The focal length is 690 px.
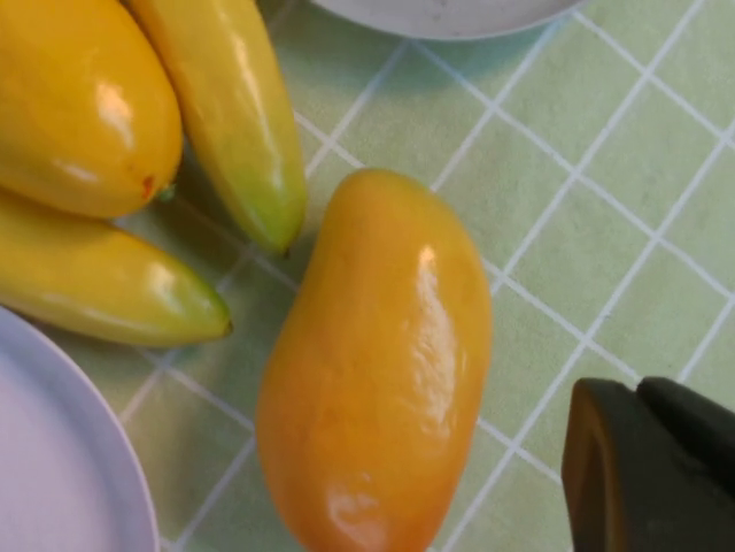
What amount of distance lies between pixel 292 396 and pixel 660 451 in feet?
0.391

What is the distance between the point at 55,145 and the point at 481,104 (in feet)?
0.484

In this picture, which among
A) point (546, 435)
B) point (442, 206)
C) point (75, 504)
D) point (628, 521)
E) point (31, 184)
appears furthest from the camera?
point (546, 435)

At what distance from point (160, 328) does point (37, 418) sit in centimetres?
5.7

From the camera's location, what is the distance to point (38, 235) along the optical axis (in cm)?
20.5

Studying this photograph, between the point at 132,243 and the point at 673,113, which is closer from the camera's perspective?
the point at 132,243

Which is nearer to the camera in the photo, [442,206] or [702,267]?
[442,206]

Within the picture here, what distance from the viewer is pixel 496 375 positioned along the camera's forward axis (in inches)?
9.96

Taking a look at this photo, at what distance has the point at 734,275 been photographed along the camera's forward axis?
0.265 m

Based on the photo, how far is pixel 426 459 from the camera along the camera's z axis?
0.186 metres

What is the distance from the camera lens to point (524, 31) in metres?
0.256

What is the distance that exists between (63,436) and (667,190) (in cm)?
23.2

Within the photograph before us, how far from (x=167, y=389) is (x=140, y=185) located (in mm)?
81

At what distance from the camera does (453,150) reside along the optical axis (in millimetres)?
253

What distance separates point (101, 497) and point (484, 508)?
13.2cm

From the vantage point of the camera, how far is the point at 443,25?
0.243m

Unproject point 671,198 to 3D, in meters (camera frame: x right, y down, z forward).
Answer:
(0.115, -0.033, 0.262)

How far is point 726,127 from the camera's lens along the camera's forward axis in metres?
0.265

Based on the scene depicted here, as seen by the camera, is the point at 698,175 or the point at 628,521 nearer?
the point at 628,521

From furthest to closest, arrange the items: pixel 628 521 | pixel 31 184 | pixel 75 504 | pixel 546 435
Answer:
pixel 546 435
pixel 75 504
pixel 31 184
pixel 628 521

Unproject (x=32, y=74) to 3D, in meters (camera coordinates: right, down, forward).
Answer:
(-0.080, -0.051, 0.169)

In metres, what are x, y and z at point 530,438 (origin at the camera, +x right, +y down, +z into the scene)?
(0.061, 0.056, 0.254)

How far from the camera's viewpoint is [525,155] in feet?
0.840
